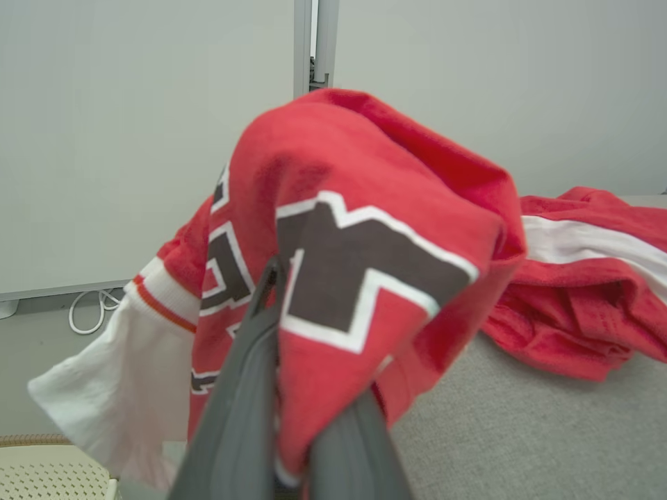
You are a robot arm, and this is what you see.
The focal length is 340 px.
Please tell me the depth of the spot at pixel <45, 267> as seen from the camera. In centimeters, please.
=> Around 65.5 cm.
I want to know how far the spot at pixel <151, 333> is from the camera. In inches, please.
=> Estimated at 4.2 in.
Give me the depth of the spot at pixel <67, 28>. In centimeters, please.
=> That's 47.1 cm.
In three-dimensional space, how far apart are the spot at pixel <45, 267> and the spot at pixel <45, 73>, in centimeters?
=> Estimated: 39.8 cm.
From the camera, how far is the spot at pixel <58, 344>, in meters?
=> Roughly 0.651 m from the viewpoint.
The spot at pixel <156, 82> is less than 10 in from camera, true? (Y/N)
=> N.
